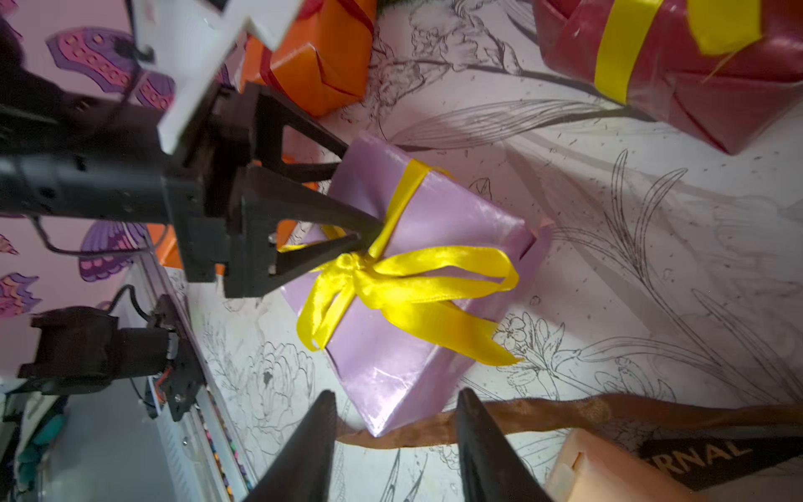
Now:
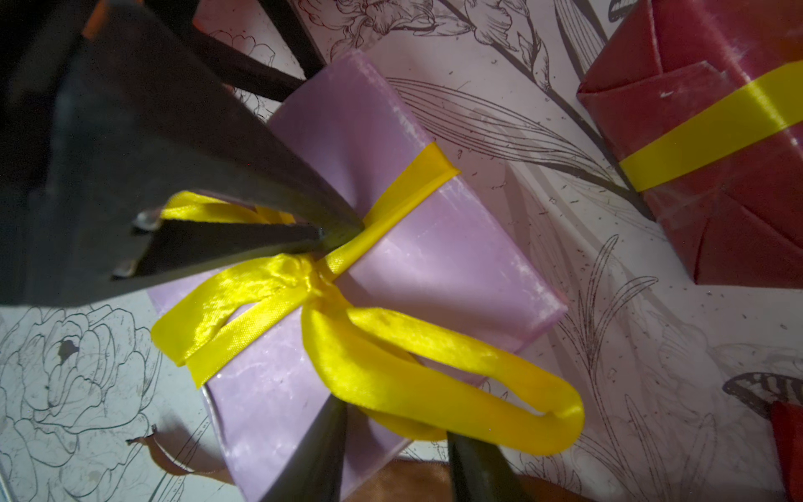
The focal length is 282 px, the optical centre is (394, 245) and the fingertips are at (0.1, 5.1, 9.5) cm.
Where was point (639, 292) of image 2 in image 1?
[669, 188]
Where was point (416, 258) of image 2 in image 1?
[417, 229]
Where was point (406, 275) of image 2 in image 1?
[413, 241]
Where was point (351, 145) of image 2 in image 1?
[367, 179]
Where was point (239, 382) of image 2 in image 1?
[341, 340]
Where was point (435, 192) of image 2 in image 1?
[419, 186]
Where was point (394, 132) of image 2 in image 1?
[389, 164]
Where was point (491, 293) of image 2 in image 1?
[465, 231]
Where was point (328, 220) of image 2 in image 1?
[359, 225]
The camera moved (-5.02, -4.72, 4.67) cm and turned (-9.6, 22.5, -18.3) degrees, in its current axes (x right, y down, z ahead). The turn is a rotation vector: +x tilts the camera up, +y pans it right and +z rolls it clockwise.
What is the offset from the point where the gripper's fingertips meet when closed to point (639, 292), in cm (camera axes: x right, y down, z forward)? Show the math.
In image 1: (669, 188)
Lens distortion: small
Corrected for the turn = (669, 188) rotated by (9.6, -22.5, 18.3) degrees = (520, 213)
Shift in x = 520 − 639 = -119 px
Pixels from centre = 520 − 394 = 126 px
Depth = (focal length × move right − pixels from centre × move ahead) ÷ shift = (282 × (-5.02) − 126 × 4.67) ÷ (-119) = (-1415.64 − 588.42) ÷ (-119) = -2004.06 ÷ (-119) = 16.8 cm
Right of the camera ≈ 14.6 cm
Down from the camera ≈ 2.6 cm
From the fingertips = (right, down, depth) − fingertips = (14.6, 2.6, 16.8) − (0.1, 5.1, 9.5) = (14.5, -2.5, 7.3) cm
Between the fingers? no
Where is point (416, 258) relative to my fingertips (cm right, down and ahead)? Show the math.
In image 1: (417, 229)
Lens distortion: small
Corrected for the turn = (417, 229) rotated by (9.6, -22.5, 18.3) degrees = (317, 169)
Shift in x = 317 − 416 = -99 px
Pixels from centre = 317 − 394 = -77 px
Depth = (focal length × move right − pixels from centre × move ahead) ÷ shift = (282 × (-5.02) − (-77) × 4.67) ÷ (-99) = (-1415.64 − (-359.59)) ÷ (-99) = -1056.05 ÷ (-99) = 10.7 cm
Right of the camera = (x − centre x) × depth ÷ focal length = (416 − 394) × 10.7 ÷ 282 = 0.8 cm
Down from the camera = (y − centre y) × depth ÷ focal length = (258 − 245) × 10.7 ÷ 282 = 0.5 cm
From the fingertips = (right, down, depth) − fingertips = (0.8, 0.5, 10.7) − (0.1, 5.1, 9.5) = (0.7, -4.6, 1.2) cm
Between the fingers? no
